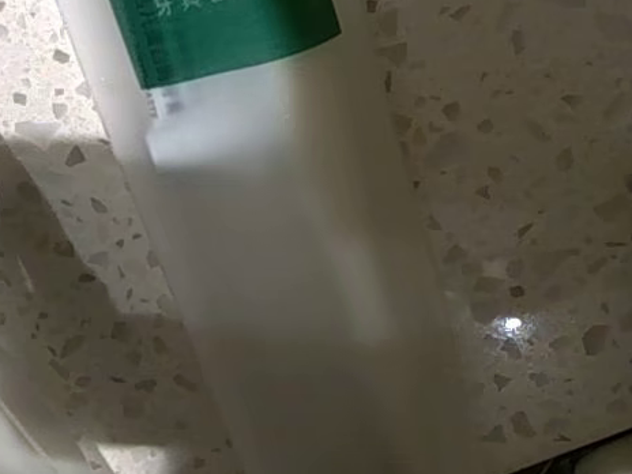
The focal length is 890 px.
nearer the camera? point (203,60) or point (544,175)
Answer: point (203,60)
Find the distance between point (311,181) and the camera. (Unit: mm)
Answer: 114
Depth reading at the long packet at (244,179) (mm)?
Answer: 115
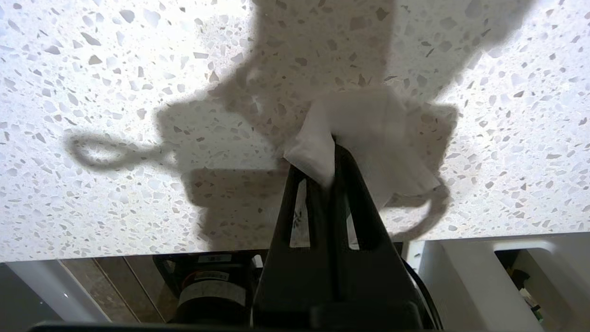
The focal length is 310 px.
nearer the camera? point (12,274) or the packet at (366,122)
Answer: packet at (366,122)
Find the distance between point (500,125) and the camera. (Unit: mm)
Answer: 124
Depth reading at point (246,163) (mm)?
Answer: 134
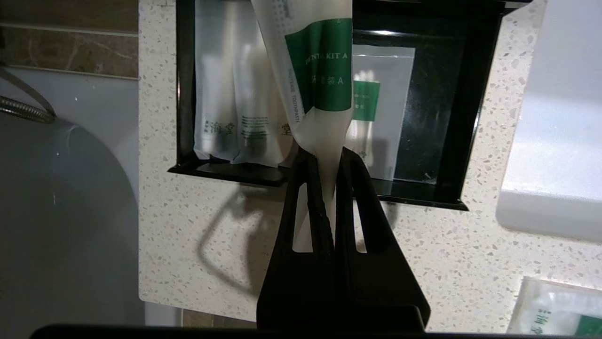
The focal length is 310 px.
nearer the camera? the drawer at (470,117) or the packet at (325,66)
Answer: packet
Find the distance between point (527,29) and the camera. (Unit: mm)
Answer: 225
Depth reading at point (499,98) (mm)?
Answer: 235
